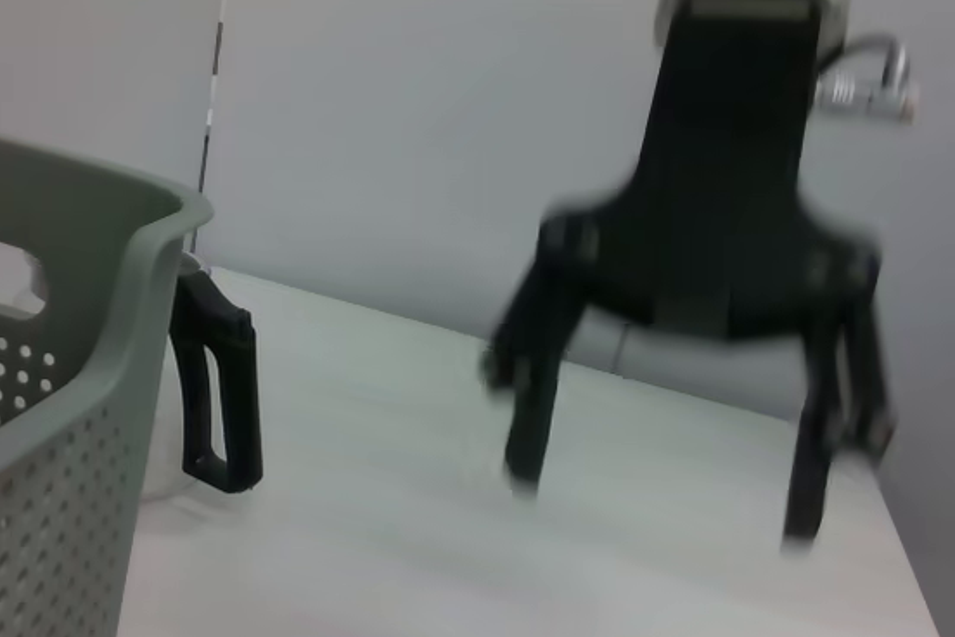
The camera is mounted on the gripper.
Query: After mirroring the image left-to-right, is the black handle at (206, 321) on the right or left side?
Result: right
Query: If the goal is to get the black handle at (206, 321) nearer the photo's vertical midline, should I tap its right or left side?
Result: left
